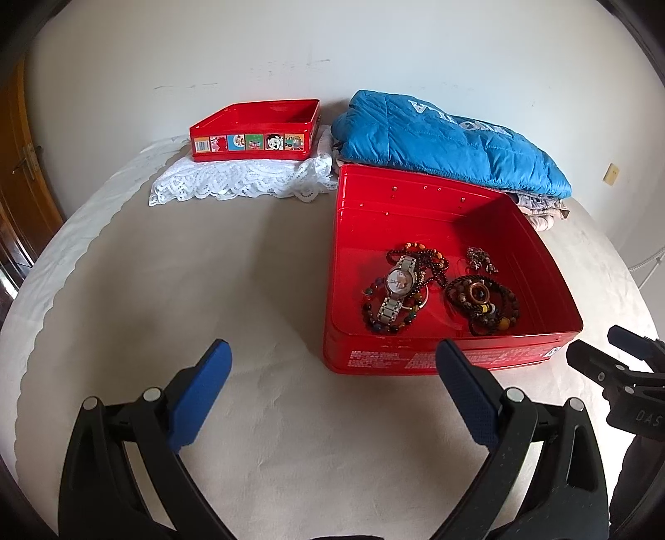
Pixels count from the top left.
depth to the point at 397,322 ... 22.8 centimeters
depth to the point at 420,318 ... 23.4 centimeters
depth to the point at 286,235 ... 29.9 centimeters
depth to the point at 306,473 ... 13.9 centimeters
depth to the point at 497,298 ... 24.1 centimeters
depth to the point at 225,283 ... 24.6 centimeters
